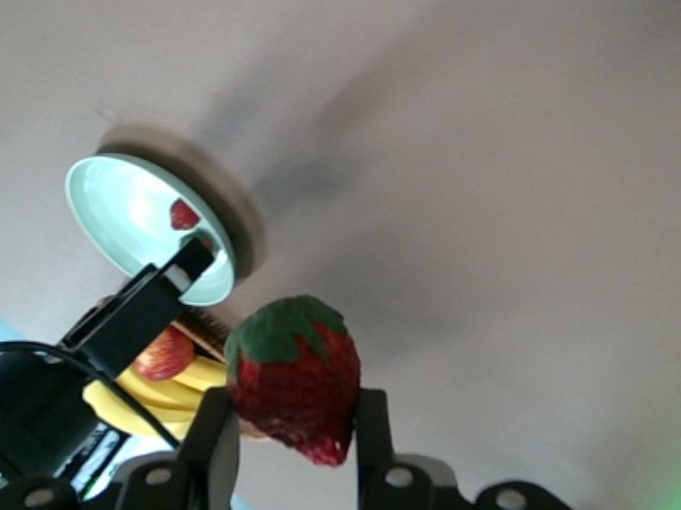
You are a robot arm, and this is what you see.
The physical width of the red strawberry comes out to 30 millimeters.
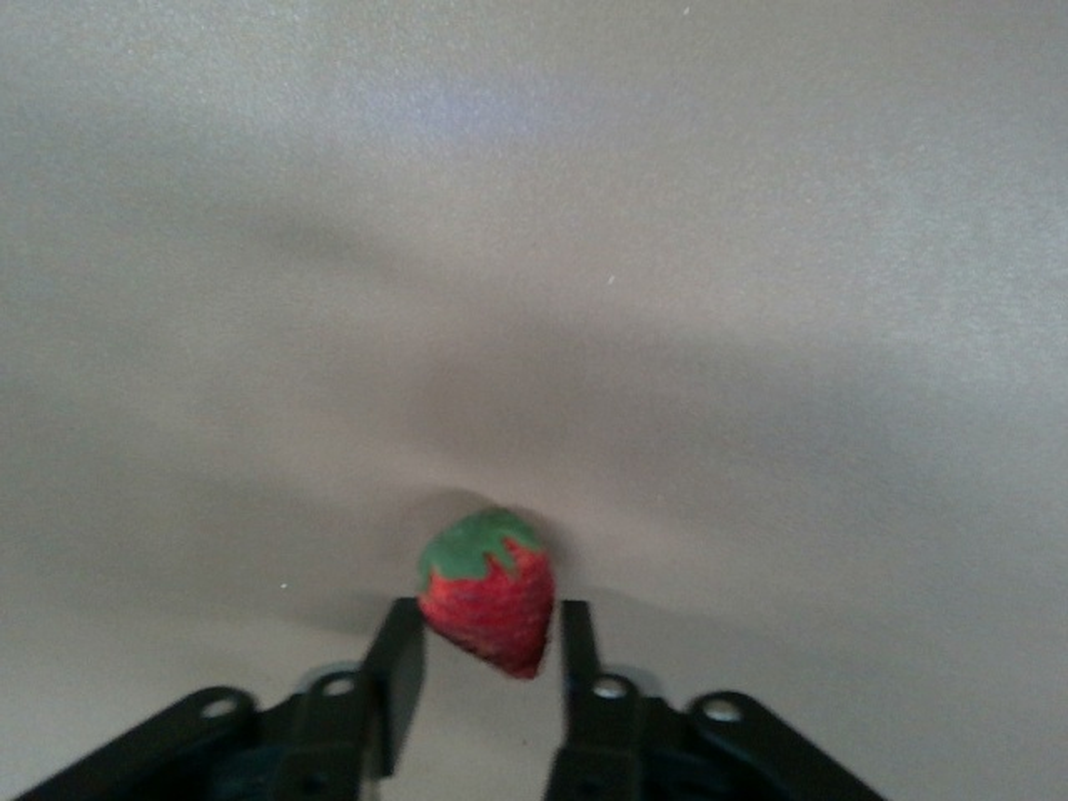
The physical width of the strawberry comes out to 33 millimeters.
